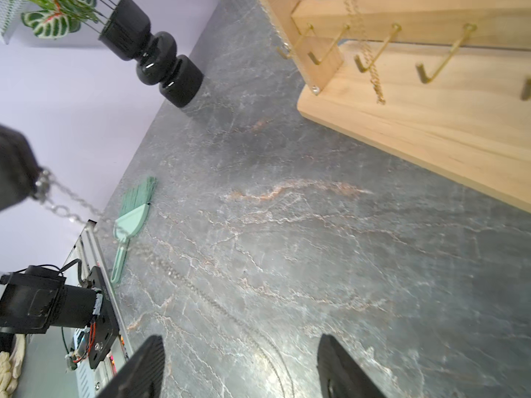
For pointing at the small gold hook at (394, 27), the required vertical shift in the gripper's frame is up.
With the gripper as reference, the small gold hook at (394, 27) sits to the right.
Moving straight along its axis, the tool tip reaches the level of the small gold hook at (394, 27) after 113 millimeters.
